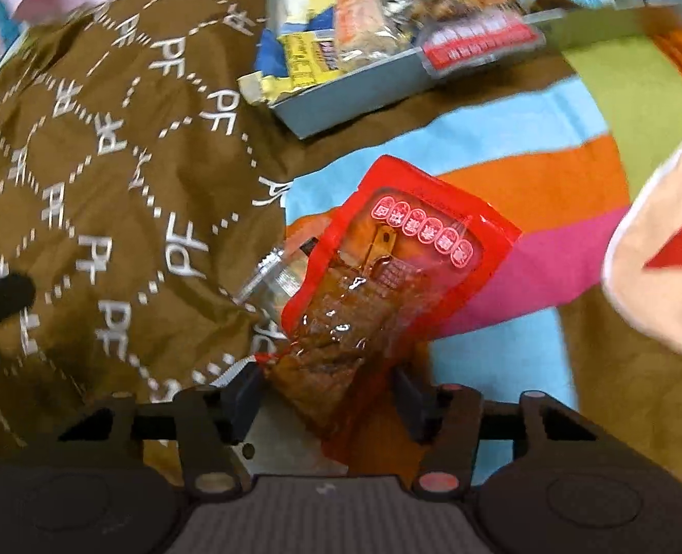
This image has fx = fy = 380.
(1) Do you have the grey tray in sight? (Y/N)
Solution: Y
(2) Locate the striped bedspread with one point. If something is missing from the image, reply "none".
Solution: (504,139)
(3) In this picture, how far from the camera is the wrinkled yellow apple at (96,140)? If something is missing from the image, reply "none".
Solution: none
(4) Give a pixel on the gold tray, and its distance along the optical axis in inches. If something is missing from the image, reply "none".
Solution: none
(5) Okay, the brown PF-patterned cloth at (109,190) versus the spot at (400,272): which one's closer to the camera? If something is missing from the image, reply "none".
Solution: The spot at (400,272)
